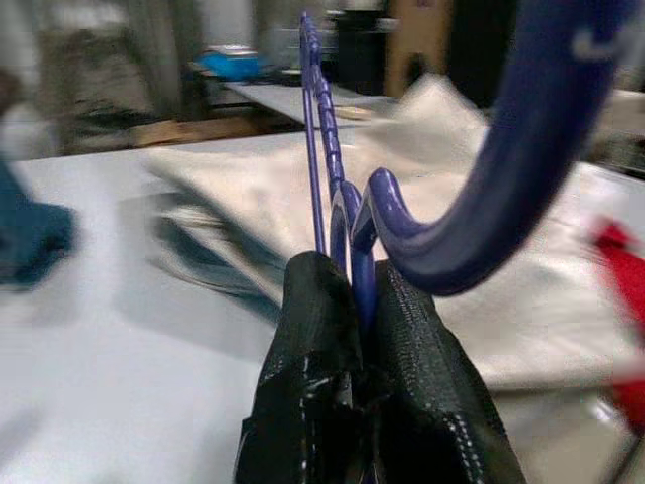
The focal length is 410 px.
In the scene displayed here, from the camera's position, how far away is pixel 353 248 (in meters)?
0.081

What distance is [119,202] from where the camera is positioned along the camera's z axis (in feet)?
1.690

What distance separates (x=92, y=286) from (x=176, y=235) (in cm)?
8.3

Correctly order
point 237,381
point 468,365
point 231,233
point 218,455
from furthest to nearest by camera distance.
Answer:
point 231,233
point 237,381
point 218,455
point 468,365

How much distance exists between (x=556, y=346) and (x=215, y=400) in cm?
20.7

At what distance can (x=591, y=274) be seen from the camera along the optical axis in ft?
0.883

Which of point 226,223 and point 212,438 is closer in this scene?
point 212,438

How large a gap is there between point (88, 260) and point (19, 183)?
0.294 feet

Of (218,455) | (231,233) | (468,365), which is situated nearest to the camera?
(468,365)

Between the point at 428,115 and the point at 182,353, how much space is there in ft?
1.097

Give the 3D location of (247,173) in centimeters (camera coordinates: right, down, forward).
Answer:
(-6.7, -6.0, 36.7)

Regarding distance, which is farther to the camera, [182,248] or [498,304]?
[182,248]

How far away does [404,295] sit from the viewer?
0.072 m

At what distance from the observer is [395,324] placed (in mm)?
68

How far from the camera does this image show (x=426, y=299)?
0.073 meters

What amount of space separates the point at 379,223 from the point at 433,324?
0.019 metres

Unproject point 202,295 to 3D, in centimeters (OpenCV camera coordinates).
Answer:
(-10.1, 4.6, 34.4)

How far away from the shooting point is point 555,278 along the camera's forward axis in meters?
0.259

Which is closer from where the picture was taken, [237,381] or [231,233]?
[237,381]

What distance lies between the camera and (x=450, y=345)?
0.215ft

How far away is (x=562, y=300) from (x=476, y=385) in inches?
9.07

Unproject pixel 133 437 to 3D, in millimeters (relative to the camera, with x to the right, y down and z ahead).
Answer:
(-105, 109, 227)

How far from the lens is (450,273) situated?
0.062 meters
